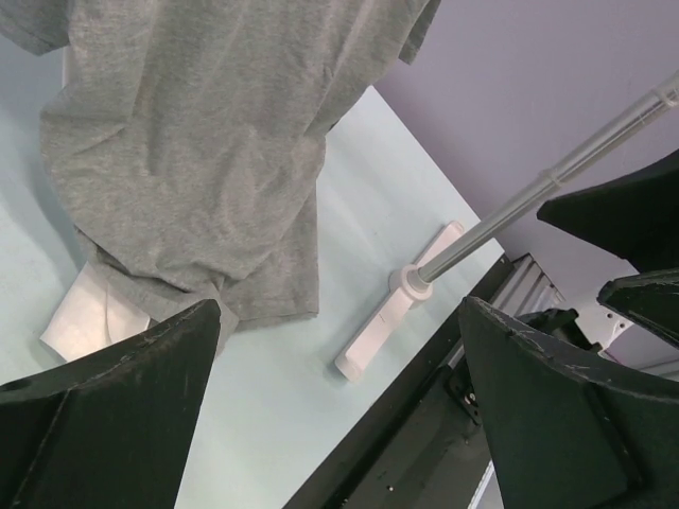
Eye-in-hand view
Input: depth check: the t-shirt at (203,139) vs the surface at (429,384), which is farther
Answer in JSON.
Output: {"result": "surface at (429,384)"}
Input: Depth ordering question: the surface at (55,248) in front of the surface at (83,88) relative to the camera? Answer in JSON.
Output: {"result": false}
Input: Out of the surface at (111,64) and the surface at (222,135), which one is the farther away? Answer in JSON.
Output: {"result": "surface at (222,135)"}
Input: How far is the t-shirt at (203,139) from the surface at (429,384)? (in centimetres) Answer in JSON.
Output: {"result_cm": 39.7}
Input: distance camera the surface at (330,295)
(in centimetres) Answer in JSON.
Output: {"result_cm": 51.5}
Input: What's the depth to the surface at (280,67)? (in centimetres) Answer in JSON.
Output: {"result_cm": 42.7}
